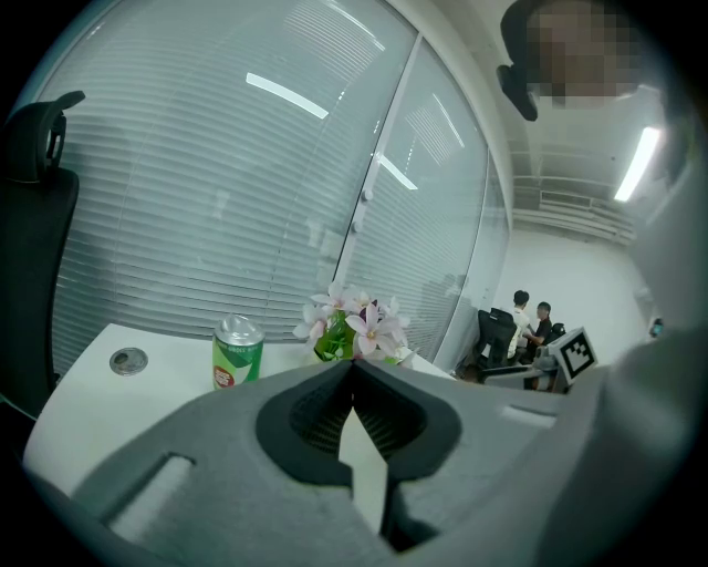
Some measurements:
Question: I'm trying to figure out if the surface at [433, 332] or the surface at [308, 154] is closer to the camera. Which?
Answer: The surface at [308, 154]

Question: For the surface at [503, 284] and the surface at [481, 254], which is farther from the camera?
Answer: The surface at [503, 284]

Question: Distance of the surface at [267, 332] from the lens?
Answer: 39.0 cm

Question: Find the depth of the surface at [353, 229].
Answer: 44.8 cm

